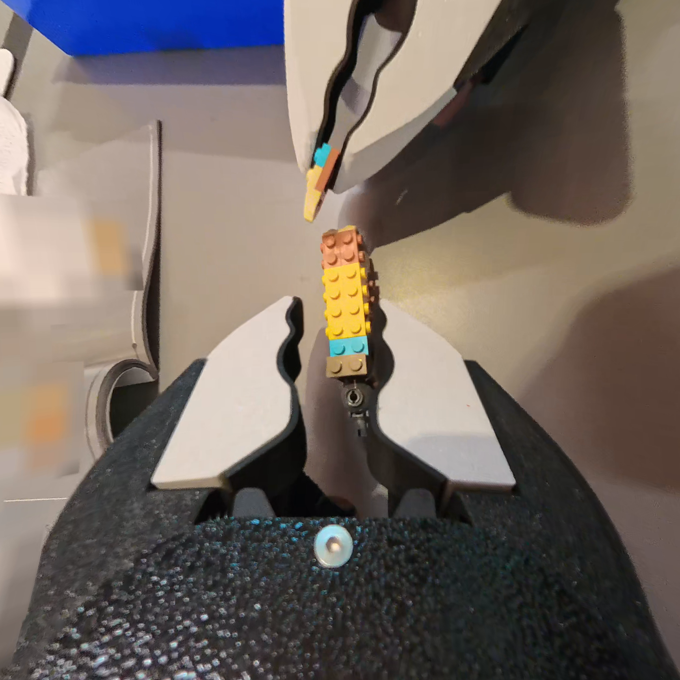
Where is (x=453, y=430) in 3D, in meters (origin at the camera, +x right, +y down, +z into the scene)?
(0.026, 0.020, 0.073)

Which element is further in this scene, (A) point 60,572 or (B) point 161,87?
(B) point 161,87

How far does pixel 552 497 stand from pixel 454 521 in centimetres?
1.8

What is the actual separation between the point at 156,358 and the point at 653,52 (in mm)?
301

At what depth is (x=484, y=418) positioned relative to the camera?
0.075 meters

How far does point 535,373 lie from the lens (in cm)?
13.8

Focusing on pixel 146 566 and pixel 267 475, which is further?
pixel 267 475

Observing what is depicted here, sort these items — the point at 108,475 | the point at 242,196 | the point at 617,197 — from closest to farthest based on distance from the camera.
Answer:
the point at 108,475, the point at 617,197, the point at 242,196

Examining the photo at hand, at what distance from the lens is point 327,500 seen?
0.154 metres

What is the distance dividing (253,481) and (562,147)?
0.191 m

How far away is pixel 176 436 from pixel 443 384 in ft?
0.215

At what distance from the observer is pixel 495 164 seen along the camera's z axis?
0.156 metres

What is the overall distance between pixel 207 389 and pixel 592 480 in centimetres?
14.6

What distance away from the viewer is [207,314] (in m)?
0.192

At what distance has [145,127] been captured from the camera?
23.4 cm

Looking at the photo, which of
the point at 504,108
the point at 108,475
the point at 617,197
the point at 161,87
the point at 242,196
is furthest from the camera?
the point at 161,87

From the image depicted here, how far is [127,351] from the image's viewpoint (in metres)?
0.192

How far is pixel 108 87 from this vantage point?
258 millimetres

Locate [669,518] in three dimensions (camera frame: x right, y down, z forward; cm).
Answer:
(11.9, 6.4, 11.8)

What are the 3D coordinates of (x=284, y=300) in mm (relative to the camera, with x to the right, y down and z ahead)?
(-21, -16, 120)

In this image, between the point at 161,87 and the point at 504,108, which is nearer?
the point at 504,108

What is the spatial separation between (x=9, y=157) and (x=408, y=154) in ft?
1.099

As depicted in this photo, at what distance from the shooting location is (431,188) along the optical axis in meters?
0.164
